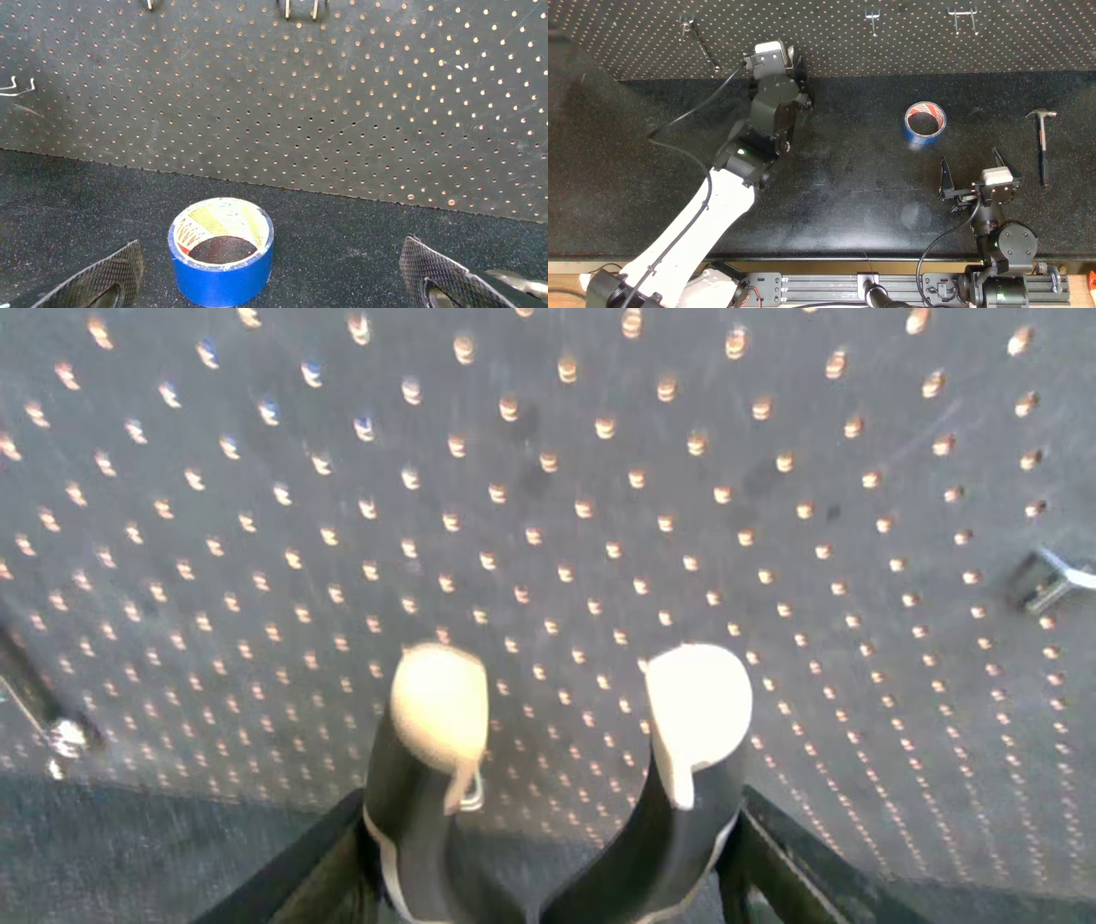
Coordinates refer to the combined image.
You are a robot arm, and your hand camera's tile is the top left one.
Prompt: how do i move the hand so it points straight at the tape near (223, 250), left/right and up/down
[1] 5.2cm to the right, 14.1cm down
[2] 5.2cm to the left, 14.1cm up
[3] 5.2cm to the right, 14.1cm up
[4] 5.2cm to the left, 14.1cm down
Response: [4] 5.2cm to the left, 14.1cm down

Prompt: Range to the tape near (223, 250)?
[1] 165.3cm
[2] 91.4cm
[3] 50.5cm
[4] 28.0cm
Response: [4] 28.0cm

